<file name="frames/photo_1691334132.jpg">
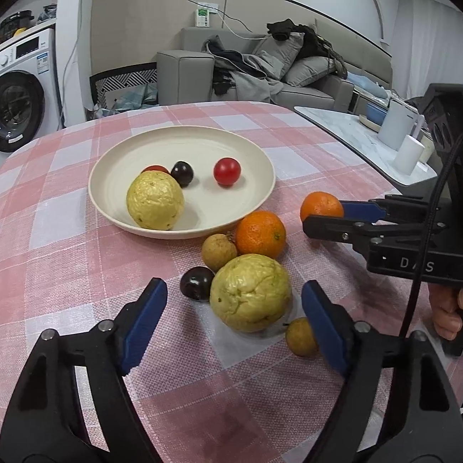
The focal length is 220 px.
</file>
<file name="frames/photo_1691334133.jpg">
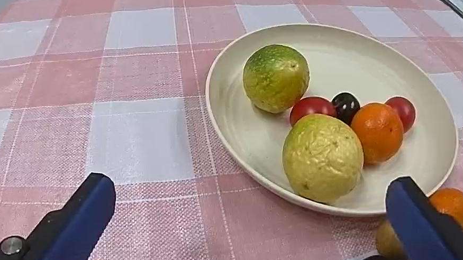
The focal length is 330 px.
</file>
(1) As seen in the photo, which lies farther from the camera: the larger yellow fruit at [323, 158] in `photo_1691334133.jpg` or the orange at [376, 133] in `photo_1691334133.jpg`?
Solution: The orange, I'd say.
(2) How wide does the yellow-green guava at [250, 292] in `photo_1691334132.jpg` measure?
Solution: The yellow-green guava at [250, 292] in `photo_1691334132.jpg`: about 46 mm.
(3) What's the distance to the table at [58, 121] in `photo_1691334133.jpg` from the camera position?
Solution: Around 215 mm.
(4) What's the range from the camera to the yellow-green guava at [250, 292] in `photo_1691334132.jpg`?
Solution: Approximately 108 mm.
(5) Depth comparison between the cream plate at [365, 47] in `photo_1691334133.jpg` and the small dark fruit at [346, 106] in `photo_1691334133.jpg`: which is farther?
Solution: The cream plate is further.
